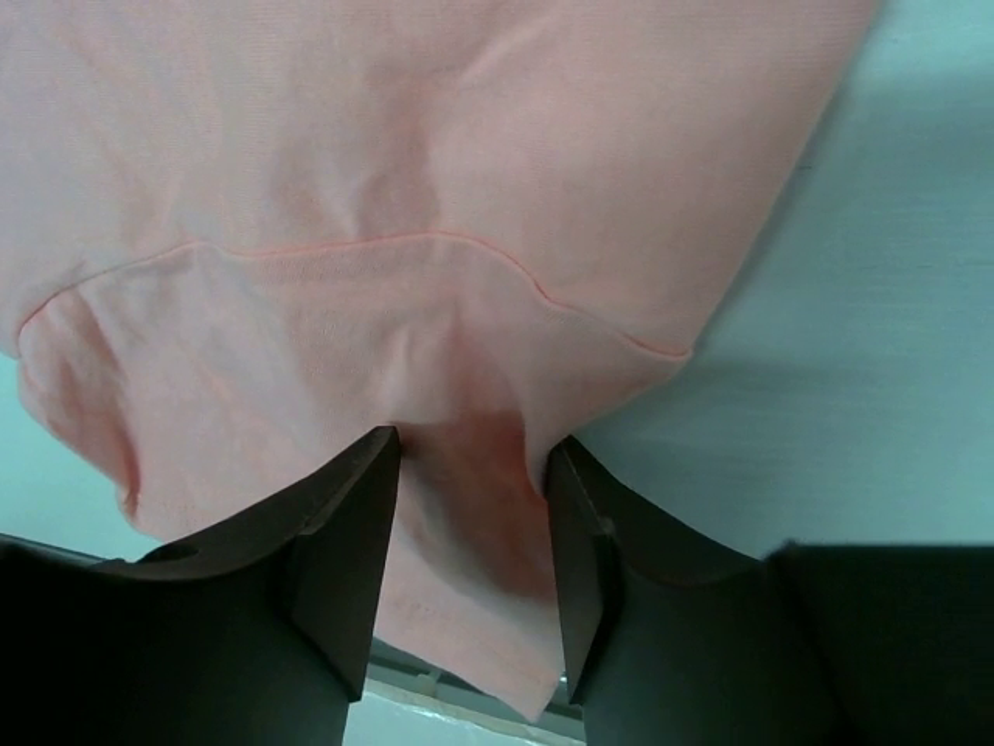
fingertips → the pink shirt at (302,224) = 2.6 inches
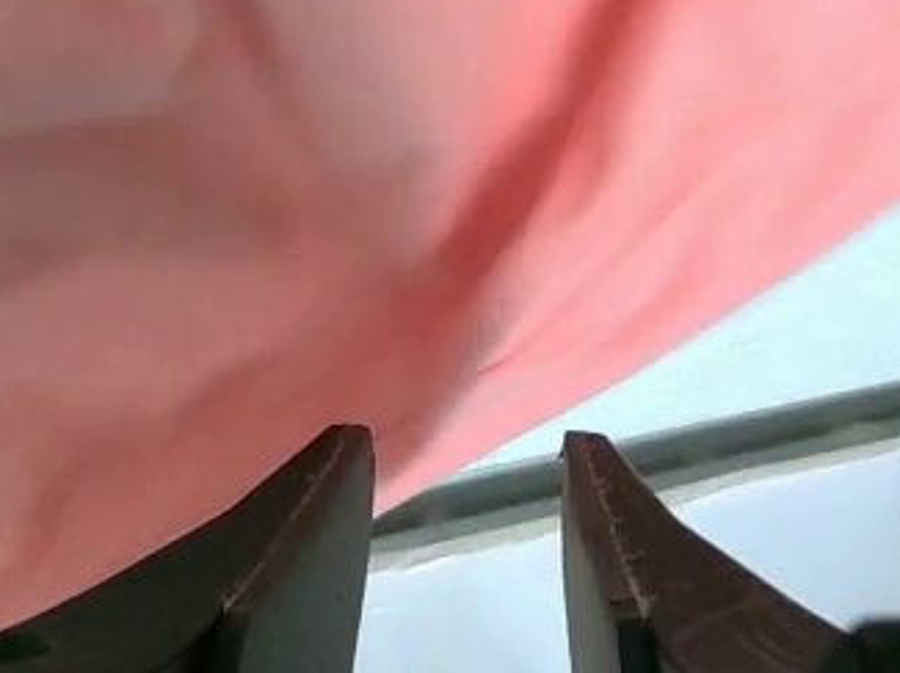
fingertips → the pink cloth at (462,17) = 2.7 inches
